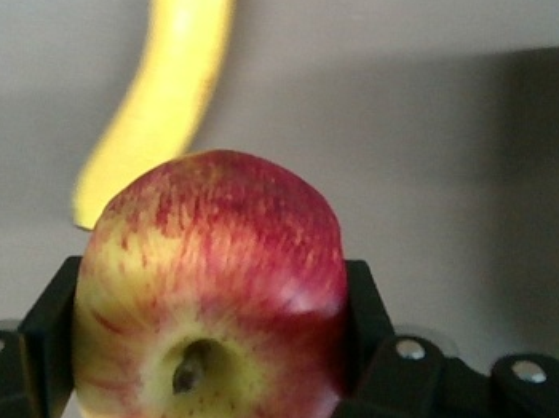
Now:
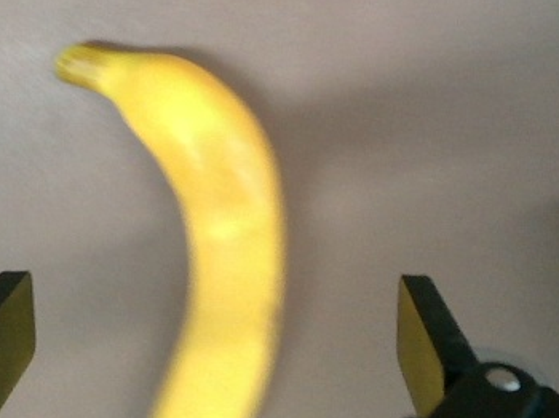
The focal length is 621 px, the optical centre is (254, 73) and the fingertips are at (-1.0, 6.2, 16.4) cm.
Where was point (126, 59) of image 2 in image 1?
out of view
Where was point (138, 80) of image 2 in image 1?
out of view
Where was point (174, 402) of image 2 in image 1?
[112, 148]
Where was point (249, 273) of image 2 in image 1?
[198, 46]
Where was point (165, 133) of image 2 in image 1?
out of view
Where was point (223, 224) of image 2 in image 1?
[185, 2]
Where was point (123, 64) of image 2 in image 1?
out of view
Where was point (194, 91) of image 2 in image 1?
out of view
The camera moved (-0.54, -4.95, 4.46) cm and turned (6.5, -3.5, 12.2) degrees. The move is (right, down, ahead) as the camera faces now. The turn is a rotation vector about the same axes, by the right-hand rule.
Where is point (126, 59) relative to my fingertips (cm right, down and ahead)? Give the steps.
Same point in image 1: out of view, so can't triangulate
Estimated depth ≈ 23.7 cm
Right of the camera = (x - centre x) · depth / focal length = (126 - 254) · 23.7 / 621 = -4.9 cm
Down from the camera = (y - centre y) · depth / focal length = (59 - 73) · 23.7 / 621 = -0.5 cm
Offset = (right, down, depth) - fingertips = (-4.9, -0.5, 23.7) - (-1.0, 6.2, 16.4) = (-3.9, -6.7, 7.3) cm
Would the fingertips close on that exact spot? no
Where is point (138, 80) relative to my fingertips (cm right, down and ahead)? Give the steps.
Same point in image 1: out of view, so can't triangulate
Estimated depth ≈ 23.0 cm
Right of the camera = (x - centre x) · depth / focal length = (138 - 254) · 23.0 / 621 = -4.3 cm
Down from the camera = (y - centre y) · depth / focal length = (80 - 73) · 23.0 / 621 = 0.3 cm
Offset = (right, down, depth) - fingertips = (-4.3, 0.3, 23.0) - (-1.0, 6.2, 16.4) = (-3.3, -5.9, 6.6) cm
Would the fingertips close on that exact spot? no
